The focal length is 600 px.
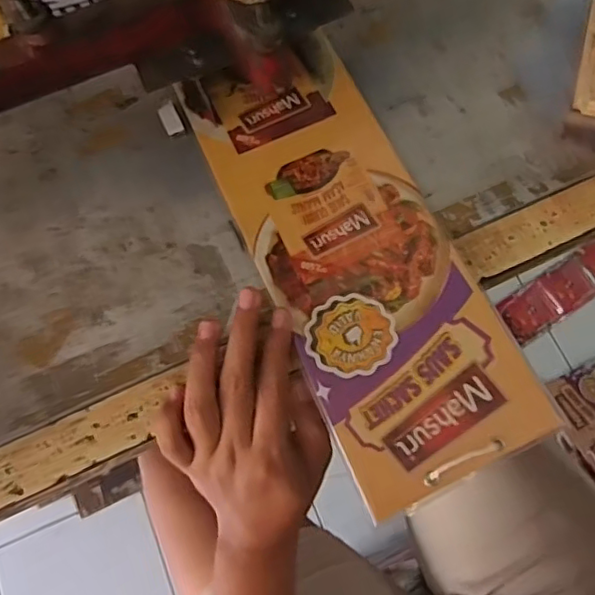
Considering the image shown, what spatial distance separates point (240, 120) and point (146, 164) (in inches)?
2.95

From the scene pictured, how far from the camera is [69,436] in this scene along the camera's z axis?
379 mm

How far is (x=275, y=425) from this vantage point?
36.5cm

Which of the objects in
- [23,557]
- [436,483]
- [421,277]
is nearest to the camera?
[436,483]

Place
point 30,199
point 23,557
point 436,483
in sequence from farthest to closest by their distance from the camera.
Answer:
point 23,557
point 30,199
point 436,483

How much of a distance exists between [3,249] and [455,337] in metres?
0.308

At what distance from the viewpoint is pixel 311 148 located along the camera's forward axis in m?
0.421

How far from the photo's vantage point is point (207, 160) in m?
0.423

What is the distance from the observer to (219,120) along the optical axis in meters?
0.432

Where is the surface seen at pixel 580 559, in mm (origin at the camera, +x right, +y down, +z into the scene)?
(235, 214, 499)

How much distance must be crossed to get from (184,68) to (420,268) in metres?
0.212

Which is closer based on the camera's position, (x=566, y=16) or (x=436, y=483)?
(x=436, y=483)

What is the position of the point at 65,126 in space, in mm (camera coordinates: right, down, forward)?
(-173, -130, 446)

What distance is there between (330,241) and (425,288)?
7.0cm

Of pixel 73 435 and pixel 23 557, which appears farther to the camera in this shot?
pixel 23 557

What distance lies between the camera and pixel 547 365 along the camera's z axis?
1288 mm

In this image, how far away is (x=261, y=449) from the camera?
369mm

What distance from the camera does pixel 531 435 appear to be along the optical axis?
0.351 metres

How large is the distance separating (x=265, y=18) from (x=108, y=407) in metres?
0.252

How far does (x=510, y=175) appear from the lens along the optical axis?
1.335 feet

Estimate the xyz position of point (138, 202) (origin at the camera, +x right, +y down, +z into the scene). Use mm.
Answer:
(-111, -69, 419)

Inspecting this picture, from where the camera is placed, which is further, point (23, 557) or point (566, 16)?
point (23, 557)

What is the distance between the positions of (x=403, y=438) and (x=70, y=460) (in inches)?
7.91
